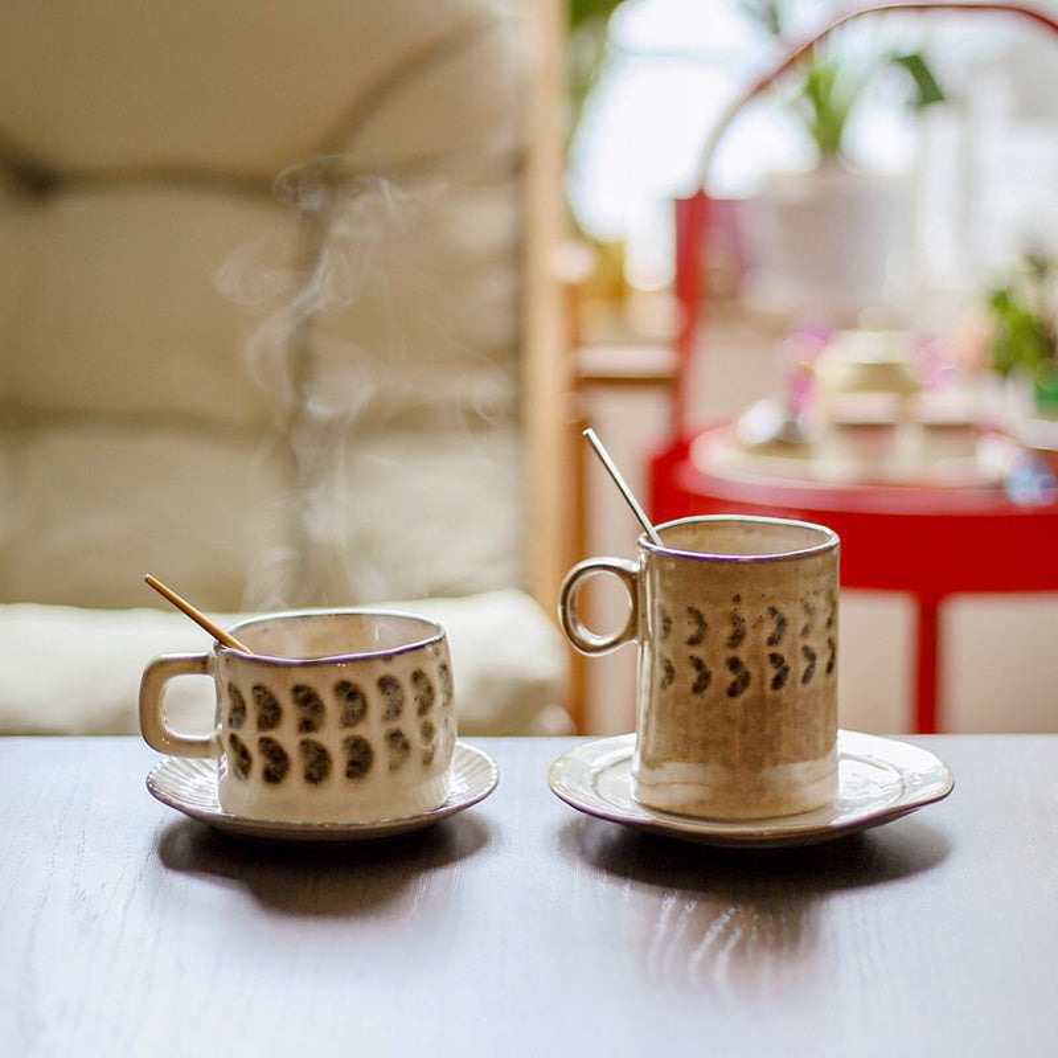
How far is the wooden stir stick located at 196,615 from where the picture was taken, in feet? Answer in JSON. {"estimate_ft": 2.9}
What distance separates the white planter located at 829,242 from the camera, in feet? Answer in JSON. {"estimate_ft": 7.0}
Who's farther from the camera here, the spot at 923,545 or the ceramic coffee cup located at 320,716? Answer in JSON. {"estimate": "spot at 923,545"}
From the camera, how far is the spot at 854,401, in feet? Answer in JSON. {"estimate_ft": 5.9}
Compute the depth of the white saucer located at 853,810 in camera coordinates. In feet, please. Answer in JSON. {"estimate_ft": 2.9}
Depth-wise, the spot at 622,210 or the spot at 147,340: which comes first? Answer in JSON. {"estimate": "spot at 147,340"}
